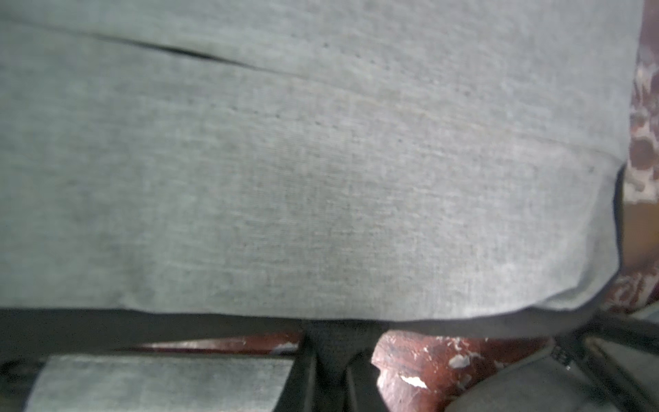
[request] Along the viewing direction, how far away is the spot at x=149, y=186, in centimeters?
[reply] 6.3 cm
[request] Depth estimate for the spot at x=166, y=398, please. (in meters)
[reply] 0.086 m
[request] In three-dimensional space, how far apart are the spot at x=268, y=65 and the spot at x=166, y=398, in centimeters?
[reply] 11.5 cm
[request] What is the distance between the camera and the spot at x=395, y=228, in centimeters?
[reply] 7.5 cm
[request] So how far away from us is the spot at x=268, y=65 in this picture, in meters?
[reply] 0.063 m
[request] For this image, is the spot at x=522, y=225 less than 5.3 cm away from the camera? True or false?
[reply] False
